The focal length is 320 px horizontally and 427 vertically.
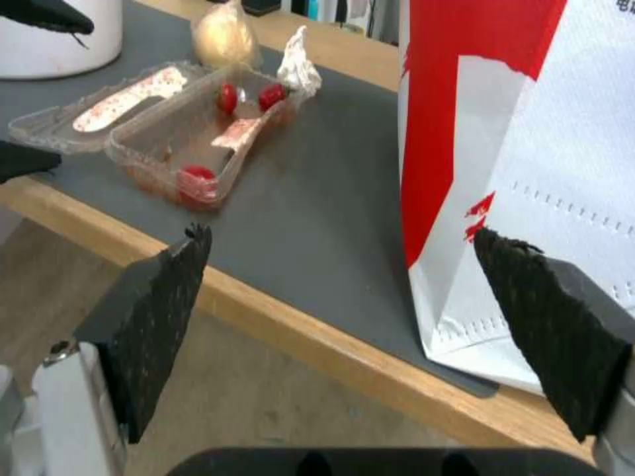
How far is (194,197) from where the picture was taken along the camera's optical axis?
0.801 feet

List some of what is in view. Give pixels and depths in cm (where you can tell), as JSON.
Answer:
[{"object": "crumpled tissue", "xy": [297, 60], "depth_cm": 42.9}, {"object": "takeout bag", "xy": [528, 133], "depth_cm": 15.0}, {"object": "clear hinged tray", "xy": [192, 135]}]

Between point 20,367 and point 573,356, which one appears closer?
point 573,356

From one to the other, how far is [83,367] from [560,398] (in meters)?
0.115

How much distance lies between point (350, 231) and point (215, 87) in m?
0.197

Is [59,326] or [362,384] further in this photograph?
[59,326]

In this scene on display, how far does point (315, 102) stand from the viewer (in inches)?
17.27

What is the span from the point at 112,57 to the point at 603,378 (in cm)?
49.7

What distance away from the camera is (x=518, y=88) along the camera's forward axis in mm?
146

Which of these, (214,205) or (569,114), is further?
(214,205)

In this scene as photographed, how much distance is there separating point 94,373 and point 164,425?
92.1 centimetres

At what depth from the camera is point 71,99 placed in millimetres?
334

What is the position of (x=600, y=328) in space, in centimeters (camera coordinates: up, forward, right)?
(-1.6, 7.5, 6.6)

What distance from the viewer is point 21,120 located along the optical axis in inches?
11.33

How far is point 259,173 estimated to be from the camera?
1.021 ft

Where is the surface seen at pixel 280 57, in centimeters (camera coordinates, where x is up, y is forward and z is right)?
(22.1, 52.9, -6.2)

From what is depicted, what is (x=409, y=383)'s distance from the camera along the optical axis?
0.197m

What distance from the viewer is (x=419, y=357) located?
0.207m
